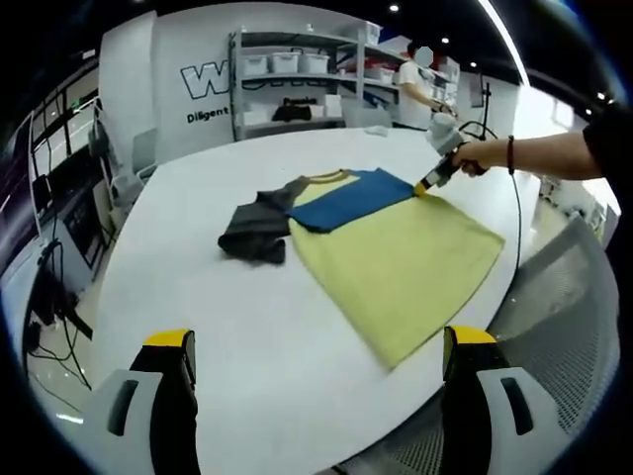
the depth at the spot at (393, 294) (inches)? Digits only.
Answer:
9
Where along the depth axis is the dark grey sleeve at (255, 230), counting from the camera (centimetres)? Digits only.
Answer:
31
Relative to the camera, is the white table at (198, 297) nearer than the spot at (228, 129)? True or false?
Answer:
True
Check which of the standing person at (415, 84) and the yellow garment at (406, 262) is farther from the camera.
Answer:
standing person
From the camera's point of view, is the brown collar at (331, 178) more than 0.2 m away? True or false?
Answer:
True
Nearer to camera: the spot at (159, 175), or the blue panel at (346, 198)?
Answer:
blue panel at (346, 198)
